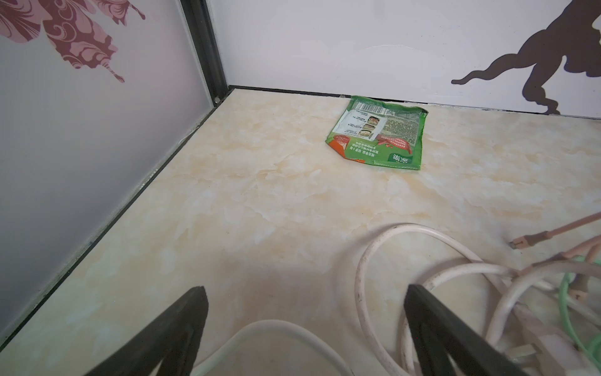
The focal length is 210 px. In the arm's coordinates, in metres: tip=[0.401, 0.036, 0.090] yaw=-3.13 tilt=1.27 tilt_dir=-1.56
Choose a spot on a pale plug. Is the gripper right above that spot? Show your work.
Pale plug: at (540, 342)
Spot straight below the gripper: (303, 341)
Offset right in the picture ≈ 0.144 m
Offset up in the picture ≈ -0.007 m
Picture right, in the arm's axes = (cos(yaw), sin(yaw)) = (cos(-3.13), sin(-3.13)) = (-1.000, -0.012)
Picture up, in the arm's axes = (-sin(yaw), cos(yaw)) = (0.012, -1.000)
Move = offset right × picture right + offset up × picture up = 0.144 × (-1.000, -0.012) + (-0.007) × (0.012, -1.000) = (-0.144, 0.005) m
Goal = tip + move = (0.401, 0.036) + (-0.144, 0.005) = (0.257, 0.041) m
Distance to move = √((-0.144)² + 0.005²) = 0.144 m
Lined up (within 0.02 m)? 0.144 ≥ 0.02, so no
